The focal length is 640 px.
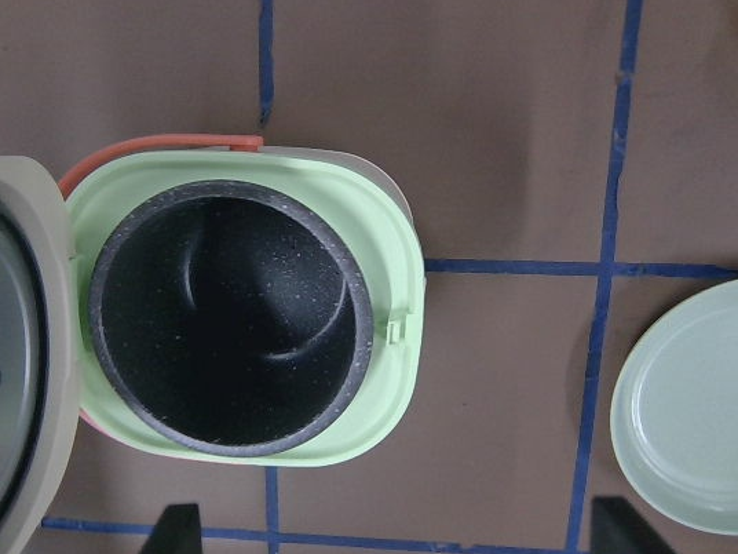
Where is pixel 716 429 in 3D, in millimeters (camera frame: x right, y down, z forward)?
(258, 113, 479)

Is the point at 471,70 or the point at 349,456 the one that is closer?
the point at 349,456

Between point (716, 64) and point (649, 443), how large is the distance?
270 mm

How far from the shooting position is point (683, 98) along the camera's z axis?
42.9 centimetres

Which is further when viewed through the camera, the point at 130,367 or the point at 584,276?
the point at 584,276

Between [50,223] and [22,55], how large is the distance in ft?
0.784

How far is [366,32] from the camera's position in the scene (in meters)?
0.431

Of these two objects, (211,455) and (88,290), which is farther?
(211,455)

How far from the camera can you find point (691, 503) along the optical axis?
0.488 meters

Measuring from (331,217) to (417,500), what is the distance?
1.015 ft

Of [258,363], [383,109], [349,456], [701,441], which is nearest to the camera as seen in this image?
[349,456]

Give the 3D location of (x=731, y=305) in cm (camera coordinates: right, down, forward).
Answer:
(25.3, 2.0, 45.0)

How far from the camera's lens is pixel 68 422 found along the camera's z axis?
1.043ft

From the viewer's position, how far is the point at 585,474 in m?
0.503

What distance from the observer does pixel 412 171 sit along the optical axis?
452 millimetres

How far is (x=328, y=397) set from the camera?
1.063 ft

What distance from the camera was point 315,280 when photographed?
40.3 cm

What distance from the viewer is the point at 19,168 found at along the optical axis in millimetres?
260

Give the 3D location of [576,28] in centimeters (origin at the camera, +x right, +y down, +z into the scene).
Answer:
(13.6, -16.3, 42.2)

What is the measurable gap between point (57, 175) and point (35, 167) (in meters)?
0.222

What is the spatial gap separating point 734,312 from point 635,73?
0.181 metres

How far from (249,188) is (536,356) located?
0.928 feet

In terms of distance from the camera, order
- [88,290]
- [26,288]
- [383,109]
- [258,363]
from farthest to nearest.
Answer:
[383,109], [258,363], [88,290], [26,288]
